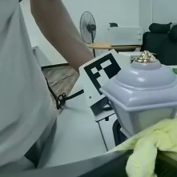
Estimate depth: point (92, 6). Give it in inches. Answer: About 118.8in
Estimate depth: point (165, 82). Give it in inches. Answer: About 2.9in
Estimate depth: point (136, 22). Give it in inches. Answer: About 116.4in
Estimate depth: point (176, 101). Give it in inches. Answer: About 2.6in
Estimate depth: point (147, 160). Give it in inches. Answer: About 2.9in
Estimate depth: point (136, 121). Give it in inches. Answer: About 3.9in
